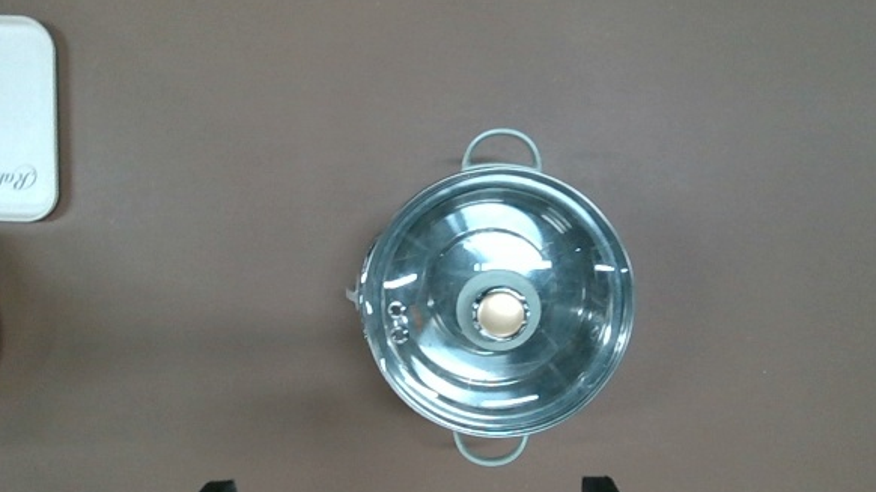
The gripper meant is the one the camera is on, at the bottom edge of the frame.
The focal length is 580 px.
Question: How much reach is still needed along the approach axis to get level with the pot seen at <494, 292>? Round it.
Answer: 32 cm

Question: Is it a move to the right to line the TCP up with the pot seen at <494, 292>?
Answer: yes

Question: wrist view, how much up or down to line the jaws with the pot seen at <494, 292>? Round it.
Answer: 1 cm up

